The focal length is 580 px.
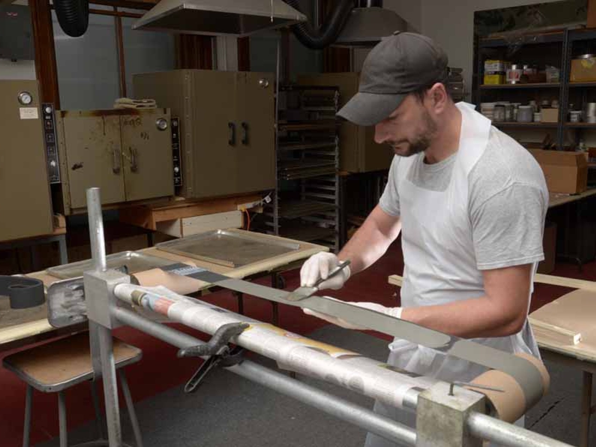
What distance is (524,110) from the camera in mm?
5597

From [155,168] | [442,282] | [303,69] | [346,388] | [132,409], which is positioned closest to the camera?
[346,388]

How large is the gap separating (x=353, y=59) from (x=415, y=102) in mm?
5364

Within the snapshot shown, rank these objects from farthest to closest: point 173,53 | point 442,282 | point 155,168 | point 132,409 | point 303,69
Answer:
point 303,69, point 173,53, point 155,168, point 132,409, point 442,282

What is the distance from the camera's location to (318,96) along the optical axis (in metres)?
5.38

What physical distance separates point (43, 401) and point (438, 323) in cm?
244

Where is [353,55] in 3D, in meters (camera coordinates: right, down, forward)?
(0.61, -1.85, 6.30)

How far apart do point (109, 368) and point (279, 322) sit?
109 inches

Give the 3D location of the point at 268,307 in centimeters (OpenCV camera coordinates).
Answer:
(-21, 60, 414)

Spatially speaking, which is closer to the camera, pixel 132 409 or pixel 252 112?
pixel 132 409

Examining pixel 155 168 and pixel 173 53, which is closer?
pixel 155 168

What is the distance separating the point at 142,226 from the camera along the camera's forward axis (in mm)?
4323

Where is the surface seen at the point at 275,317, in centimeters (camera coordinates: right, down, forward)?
(-12, 51, 311)

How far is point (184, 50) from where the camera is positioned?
4932mm

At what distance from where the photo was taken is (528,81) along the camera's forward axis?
5531 mm

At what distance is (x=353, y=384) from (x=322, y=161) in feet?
15.6

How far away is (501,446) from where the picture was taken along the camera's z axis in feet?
1.81

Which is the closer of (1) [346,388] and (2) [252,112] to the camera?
(1) [346,388]

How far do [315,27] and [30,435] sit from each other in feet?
13.6

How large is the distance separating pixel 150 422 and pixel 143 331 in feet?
6.60

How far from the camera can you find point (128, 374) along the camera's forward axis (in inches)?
127

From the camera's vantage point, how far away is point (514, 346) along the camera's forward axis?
1385 mm

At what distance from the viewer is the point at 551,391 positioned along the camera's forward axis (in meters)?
2.96
